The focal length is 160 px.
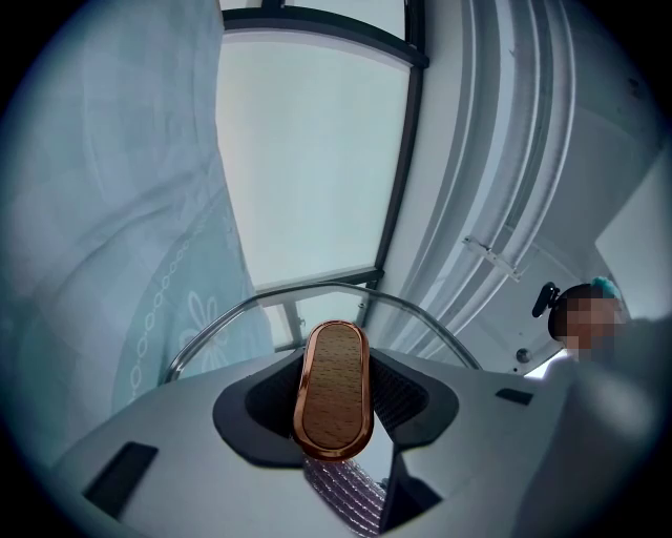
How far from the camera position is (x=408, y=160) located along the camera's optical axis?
0.915m

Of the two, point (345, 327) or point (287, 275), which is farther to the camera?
point (287, 275)

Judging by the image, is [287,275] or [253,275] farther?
[287,275]

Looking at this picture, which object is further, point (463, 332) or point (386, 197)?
point (463, 332)

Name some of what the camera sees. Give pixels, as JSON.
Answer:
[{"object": "scrubber", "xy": [348, 491]}]

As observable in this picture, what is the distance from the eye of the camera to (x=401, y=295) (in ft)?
4.551

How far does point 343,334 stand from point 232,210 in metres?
0.624

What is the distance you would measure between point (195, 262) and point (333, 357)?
27.4cm

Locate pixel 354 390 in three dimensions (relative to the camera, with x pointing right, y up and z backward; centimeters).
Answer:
(0.9, -6.4, -7.3)

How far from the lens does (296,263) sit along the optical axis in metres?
1.152

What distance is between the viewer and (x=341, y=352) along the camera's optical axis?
94 millimetres

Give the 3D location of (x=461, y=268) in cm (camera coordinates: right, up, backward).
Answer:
(87.3, 1.8, -95.1)

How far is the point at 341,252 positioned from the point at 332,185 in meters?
0.526

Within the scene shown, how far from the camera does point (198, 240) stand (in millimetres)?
233

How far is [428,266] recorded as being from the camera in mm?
1241

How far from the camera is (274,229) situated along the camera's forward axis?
0.930 m

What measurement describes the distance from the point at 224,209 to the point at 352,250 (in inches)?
39.65

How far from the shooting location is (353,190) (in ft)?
3.213
